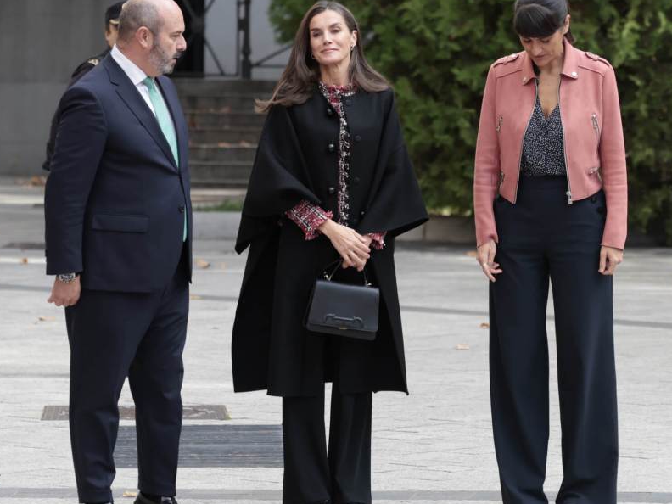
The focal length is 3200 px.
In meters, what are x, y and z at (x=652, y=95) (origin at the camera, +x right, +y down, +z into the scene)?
(2.95, -1.46, 29.84)

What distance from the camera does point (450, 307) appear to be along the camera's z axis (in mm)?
22187

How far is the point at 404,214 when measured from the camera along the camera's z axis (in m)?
11.0

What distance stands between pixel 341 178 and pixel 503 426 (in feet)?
3.38

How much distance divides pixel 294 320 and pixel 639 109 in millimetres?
18854

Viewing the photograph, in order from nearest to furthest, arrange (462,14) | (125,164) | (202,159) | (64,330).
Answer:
(125,164) → (64,330) → (462,14) → (202,159)

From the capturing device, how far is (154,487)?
1060 cm

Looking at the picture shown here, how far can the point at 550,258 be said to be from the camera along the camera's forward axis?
11.0 m

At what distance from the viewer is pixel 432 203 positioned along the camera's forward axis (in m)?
31.1

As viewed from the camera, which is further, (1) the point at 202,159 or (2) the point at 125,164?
(1) the point at 202,159

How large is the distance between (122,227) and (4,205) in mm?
29055

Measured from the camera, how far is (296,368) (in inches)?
434

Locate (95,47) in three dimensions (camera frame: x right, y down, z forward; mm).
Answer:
(-3829, -3261, 50971)

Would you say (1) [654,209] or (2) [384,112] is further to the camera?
(1) [654,209]

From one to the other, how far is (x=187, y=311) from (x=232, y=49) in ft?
135

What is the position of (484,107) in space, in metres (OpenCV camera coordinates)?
(0.52, -0.51, 11.30)

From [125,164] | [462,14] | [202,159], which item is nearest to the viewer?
[125,164]

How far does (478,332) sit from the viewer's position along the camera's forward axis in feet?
65.6

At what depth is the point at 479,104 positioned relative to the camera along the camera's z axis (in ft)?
101

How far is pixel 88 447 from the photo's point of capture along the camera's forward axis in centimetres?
1030

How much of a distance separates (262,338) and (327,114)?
0.86 m

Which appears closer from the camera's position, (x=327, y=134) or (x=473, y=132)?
(x=327, y=134)

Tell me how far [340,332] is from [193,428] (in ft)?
10.8
